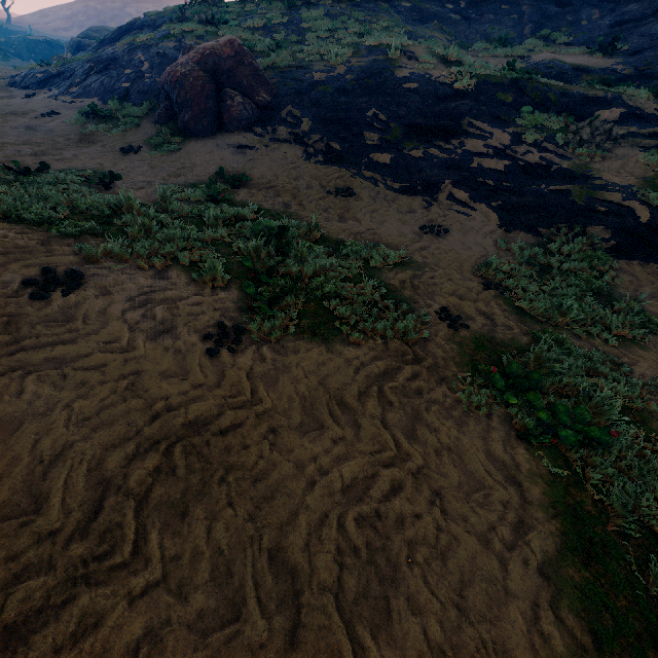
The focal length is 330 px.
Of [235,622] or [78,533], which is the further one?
[78,533]

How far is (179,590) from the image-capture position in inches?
73.7

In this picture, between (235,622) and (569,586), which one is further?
(569,586)

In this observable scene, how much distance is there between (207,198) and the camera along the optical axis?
7.67 m

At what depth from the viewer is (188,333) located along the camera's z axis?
3.66 metres

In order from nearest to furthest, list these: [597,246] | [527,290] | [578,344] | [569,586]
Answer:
[569,586], [578,344], [527,290], [597,246]

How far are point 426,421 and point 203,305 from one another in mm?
2941

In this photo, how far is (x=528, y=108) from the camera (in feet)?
32.9

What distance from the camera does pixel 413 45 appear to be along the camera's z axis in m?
13.2

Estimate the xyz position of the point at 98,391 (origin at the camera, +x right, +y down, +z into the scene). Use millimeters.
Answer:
(-1944, 524, 2771)

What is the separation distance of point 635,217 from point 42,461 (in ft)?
33.9

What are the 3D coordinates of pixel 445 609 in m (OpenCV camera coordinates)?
(0.69, 1.66, 1.95)

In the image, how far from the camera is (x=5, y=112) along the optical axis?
13.1 m

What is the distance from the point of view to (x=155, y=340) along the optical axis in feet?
11.4

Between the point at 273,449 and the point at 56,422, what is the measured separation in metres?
1.65

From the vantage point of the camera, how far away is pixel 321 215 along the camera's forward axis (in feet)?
25.3

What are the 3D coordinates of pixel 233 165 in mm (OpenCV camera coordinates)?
(-2784, -4801, 9633)

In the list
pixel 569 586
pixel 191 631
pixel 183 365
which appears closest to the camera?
pixel 191 631

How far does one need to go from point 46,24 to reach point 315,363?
113 meters

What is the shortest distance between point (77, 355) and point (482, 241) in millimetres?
7496

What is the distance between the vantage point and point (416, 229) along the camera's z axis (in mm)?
7574

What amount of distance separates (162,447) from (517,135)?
38.1 ft
